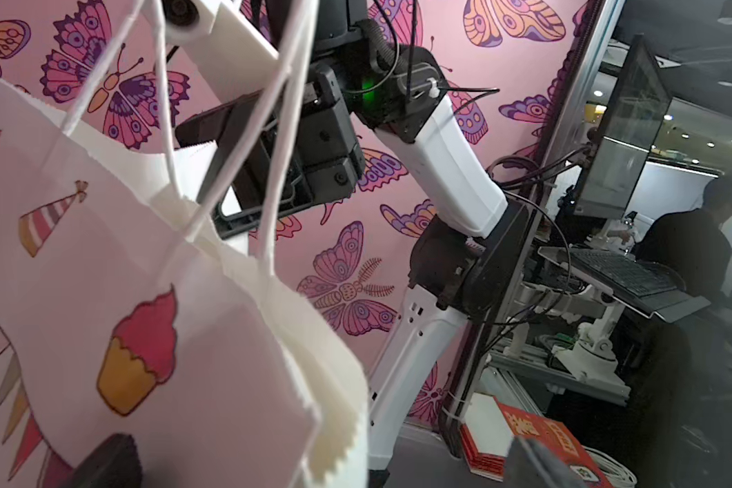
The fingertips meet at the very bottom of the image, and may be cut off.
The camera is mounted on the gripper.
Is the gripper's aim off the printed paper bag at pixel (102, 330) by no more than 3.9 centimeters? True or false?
false

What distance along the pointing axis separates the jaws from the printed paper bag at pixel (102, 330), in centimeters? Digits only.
2.0

